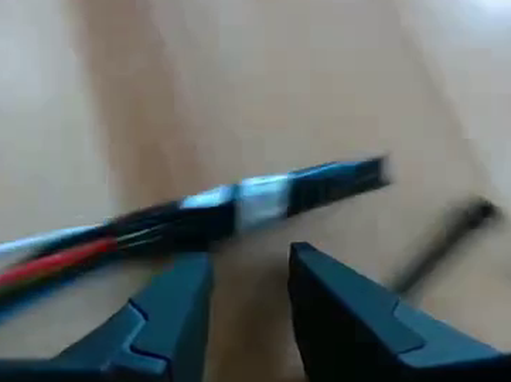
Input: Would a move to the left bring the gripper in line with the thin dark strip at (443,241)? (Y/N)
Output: N
